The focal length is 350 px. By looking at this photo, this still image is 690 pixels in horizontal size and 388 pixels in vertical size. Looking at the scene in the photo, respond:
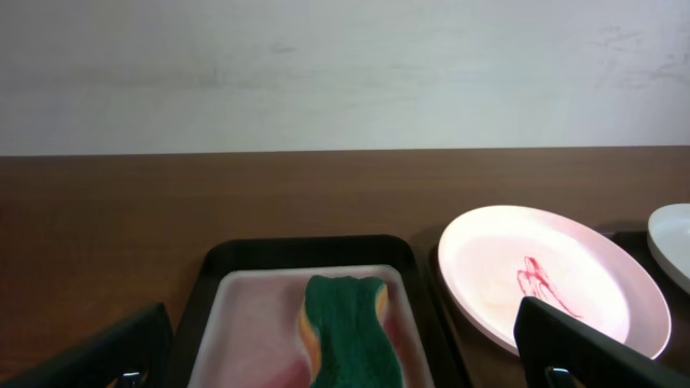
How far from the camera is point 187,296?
32.3 centimetres

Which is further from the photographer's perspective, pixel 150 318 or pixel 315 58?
pixel 315 58

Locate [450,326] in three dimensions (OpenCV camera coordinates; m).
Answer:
(0.084, 0.106, 0.281)

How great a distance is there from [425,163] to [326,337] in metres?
0.407

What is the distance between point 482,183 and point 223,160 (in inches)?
16.54

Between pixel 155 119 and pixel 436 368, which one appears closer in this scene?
pixel 436 368

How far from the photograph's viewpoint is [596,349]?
6.5cm

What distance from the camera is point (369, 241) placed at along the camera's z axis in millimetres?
348

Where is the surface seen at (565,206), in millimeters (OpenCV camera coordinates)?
(301, 16, 477)

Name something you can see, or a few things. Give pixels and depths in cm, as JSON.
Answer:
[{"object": "pale wall", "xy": [345, 77], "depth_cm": 57.6}, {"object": "sponge", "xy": [345, 322], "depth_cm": 25.6}]

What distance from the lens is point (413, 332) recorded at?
284 mm

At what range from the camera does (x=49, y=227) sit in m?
0.415

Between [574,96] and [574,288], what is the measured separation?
443 mm

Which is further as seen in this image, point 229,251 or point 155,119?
point 155,119

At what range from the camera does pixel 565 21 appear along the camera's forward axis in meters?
0.559

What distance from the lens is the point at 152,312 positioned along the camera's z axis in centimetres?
8.8

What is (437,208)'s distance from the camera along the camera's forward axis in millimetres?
468

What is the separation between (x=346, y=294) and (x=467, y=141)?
0.468 metres
